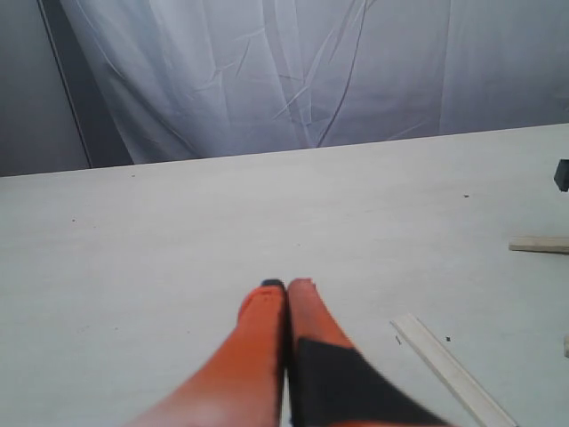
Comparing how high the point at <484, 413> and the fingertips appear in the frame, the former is lower.
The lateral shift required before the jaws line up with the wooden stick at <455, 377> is 0.12 m right.
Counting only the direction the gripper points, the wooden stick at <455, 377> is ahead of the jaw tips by 0.15 m.
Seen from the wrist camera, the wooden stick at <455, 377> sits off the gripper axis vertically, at 0.17 m down.
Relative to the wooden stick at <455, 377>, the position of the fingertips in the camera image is higher.
